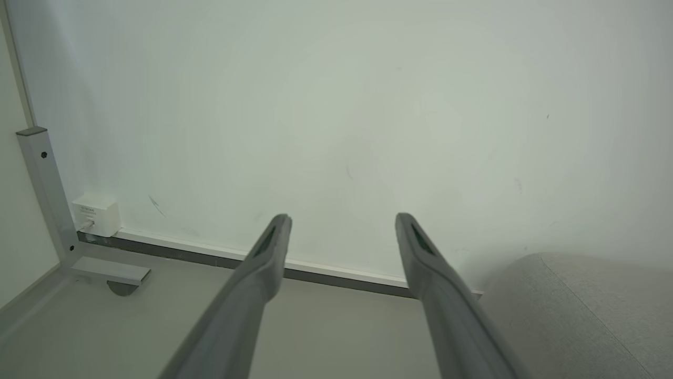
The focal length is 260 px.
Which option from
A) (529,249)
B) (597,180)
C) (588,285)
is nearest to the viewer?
(588,285)

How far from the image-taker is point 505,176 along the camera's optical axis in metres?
0.618

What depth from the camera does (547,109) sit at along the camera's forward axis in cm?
54.5

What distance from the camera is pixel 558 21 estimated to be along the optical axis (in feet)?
1.537

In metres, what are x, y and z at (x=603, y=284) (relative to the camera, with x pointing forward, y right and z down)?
(0.463, 0.508, 0.160)

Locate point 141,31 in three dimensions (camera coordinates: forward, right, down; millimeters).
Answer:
(476, -383, -330)

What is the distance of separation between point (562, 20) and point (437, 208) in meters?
0.454

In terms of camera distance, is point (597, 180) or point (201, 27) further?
point (597, 180)

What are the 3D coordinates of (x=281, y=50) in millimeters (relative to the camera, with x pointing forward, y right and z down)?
(495, -111, -295)

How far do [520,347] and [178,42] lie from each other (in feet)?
3.015

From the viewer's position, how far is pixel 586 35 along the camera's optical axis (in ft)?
1.563

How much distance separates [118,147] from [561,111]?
3.305ft

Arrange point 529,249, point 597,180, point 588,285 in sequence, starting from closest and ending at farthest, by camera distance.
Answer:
point 588,285 < point 597,180 < point 529,249

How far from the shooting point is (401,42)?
1.609 feet

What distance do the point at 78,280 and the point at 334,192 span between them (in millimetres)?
660

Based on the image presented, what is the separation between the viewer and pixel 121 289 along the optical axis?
0.578m

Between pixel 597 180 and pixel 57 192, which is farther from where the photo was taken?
pixel 597 180

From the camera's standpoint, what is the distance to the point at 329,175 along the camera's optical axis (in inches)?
24.19

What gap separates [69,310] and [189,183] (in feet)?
1.236

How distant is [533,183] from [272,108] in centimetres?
65.2

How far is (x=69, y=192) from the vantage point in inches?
24.50

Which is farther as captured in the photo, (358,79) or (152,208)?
(152,208)

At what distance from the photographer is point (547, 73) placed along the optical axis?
512mm
